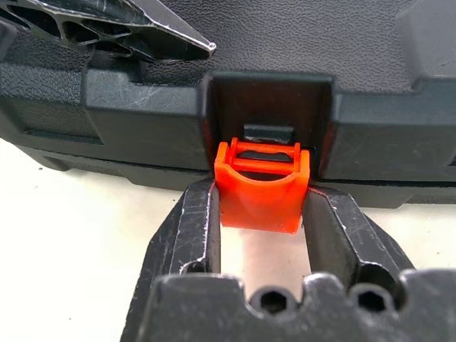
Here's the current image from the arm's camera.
The width of the orange latch is 1.0 inches.
